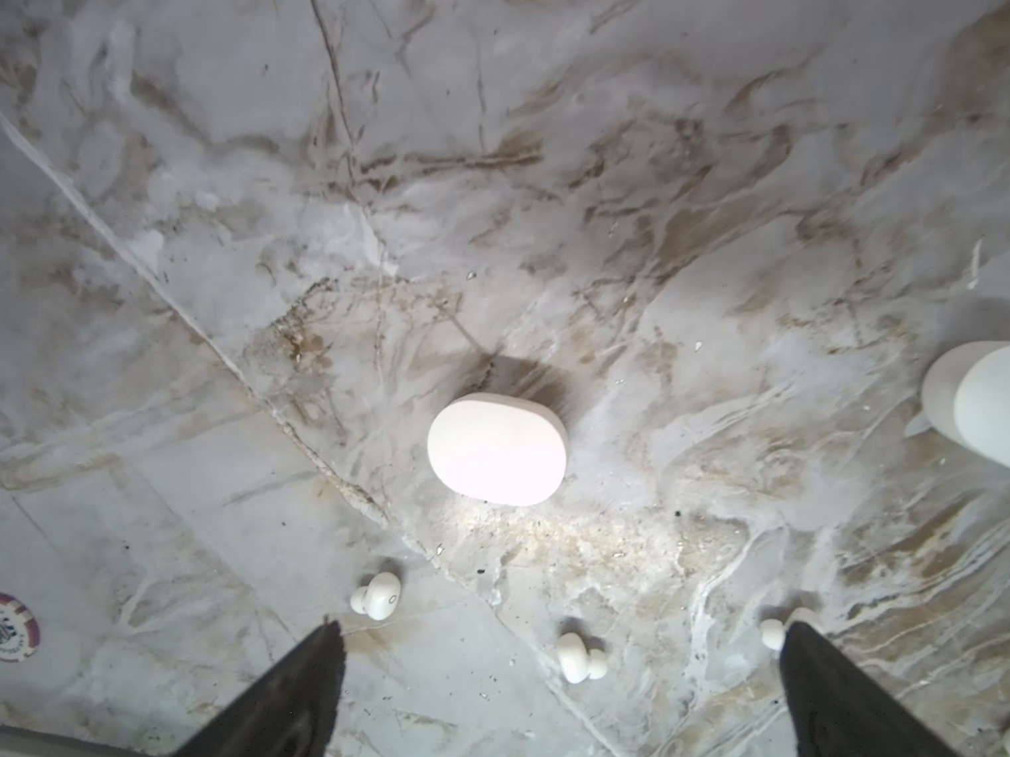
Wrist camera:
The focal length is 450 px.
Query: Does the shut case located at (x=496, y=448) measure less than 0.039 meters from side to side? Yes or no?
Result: no
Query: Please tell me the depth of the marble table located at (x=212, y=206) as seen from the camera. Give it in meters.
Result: 0.202 meters
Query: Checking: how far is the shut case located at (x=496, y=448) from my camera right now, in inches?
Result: 7.3 inches
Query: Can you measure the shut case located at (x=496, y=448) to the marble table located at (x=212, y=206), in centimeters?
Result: 16.6 centimeters
